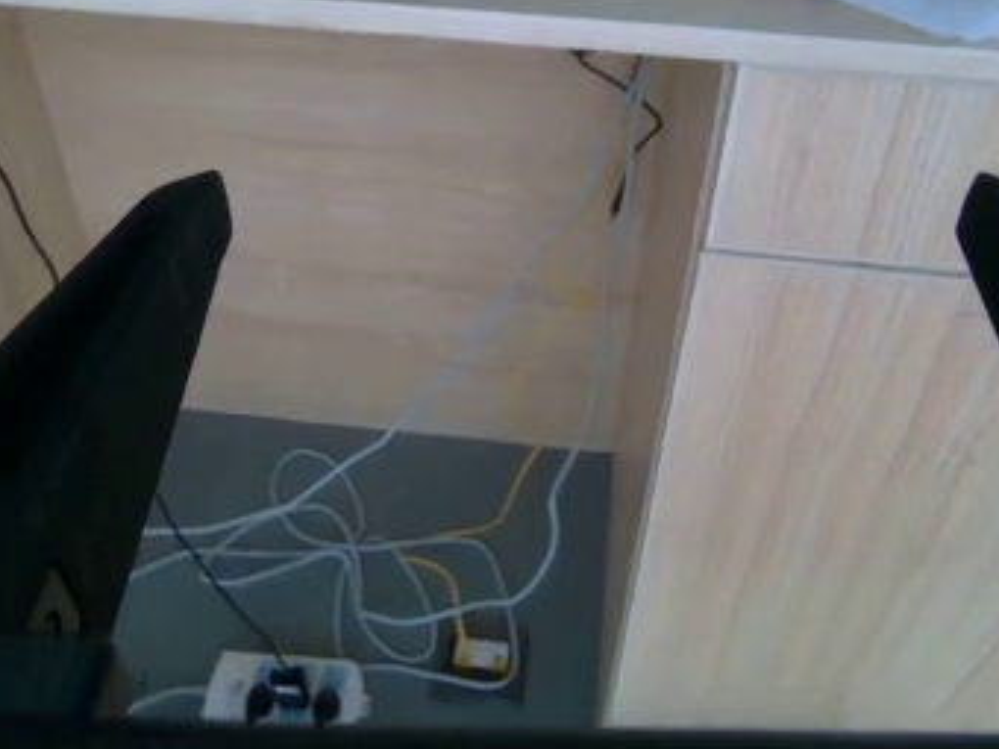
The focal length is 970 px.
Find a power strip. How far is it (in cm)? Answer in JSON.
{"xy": [248, 668], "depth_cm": 112.8}
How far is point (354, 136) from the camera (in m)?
1.110
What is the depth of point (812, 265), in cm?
59.3
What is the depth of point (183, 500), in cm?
132.5
